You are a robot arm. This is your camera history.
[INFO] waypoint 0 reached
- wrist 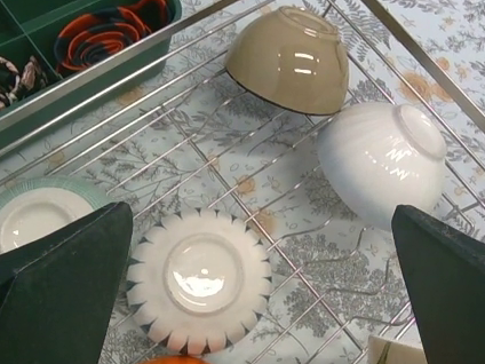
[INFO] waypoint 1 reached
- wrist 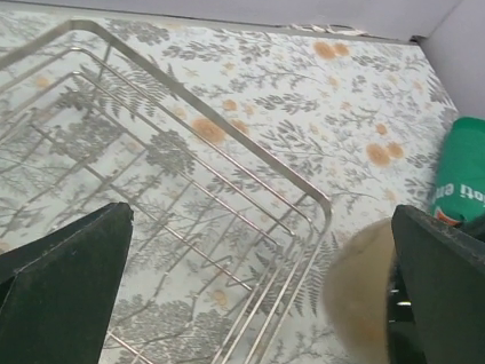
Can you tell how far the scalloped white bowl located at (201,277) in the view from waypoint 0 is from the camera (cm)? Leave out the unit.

31.4

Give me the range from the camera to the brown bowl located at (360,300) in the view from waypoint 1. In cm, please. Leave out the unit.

25.8

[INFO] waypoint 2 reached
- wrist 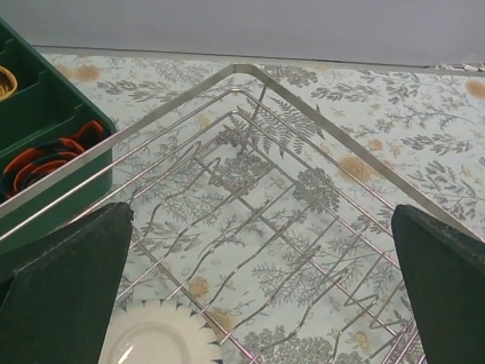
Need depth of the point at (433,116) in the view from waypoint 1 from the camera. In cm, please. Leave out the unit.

75.5

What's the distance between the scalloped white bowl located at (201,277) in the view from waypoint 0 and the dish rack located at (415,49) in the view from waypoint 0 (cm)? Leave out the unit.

26.4

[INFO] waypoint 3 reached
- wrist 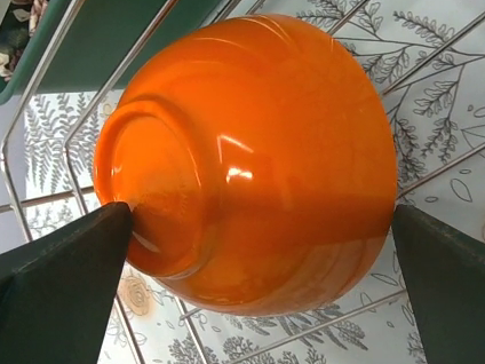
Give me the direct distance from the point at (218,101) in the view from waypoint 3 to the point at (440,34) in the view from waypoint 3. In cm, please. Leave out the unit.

9.0

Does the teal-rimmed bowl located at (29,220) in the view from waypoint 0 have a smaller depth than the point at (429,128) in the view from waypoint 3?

no

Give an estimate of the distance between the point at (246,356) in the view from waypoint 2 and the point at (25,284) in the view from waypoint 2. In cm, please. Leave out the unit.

35.2

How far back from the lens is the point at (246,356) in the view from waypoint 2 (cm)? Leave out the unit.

41.0

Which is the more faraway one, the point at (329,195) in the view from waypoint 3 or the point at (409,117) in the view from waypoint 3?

point at (409,117) in the view from waypoint 3

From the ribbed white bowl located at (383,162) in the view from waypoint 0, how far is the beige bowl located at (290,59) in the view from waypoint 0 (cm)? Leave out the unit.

10.7

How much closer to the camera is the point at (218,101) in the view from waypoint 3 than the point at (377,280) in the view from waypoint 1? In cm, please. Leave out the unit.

13.3

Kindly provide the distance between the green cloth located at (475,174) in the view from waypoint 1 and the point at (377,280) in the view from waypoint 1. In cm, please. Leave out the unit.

44.9

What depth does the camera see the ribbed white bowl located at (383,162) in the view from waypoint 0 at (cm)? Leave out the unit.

33.2

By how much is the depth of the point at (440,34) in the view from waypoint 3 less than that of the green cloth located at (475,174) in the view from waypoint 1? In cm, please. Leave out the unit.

46.3

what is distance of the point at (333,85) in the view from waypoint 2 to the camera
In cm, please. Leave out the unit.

62.5

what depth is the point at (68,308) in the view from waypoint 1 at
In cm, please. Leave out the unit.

10.8

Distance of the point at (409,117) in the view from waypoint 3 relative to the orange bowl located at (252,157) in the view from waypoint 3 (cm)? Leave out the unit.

8.1

